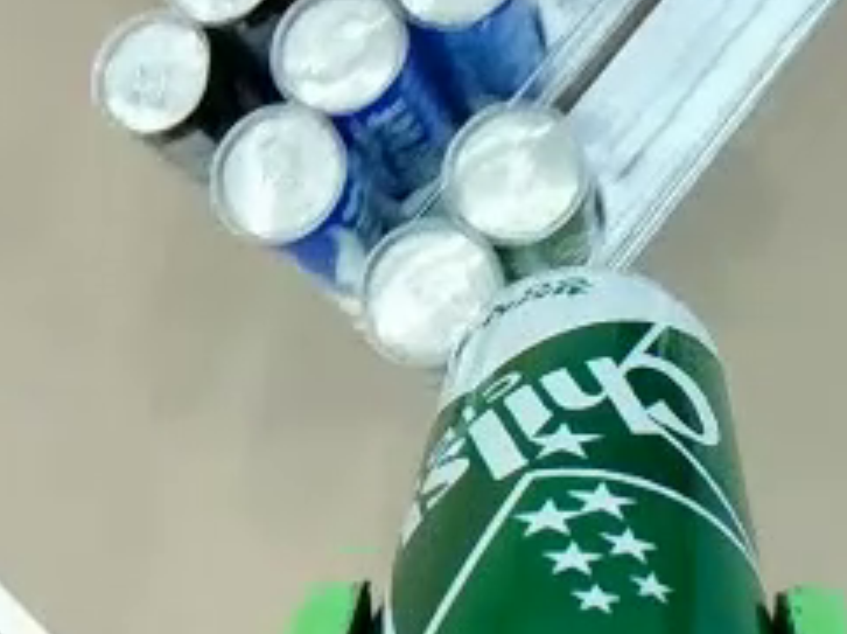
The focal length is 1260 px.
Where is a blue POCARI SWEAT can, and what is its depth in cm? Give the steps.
Location: (288, 187)
Opposite edges: (275, 246), (339, 141)
Size in pixels = sqrt((339 - 275)**2 + (246 - 141)**2) = 123 px
Actual size ~ 4.4 cm
Depth = focal length * actual size / size in pixels = 1260 * 4.4 / 123 = 45.1 cm
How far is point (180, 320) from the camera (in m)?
0.60
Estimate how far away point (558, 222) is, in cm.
44.3
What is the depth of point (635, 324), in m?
0.19
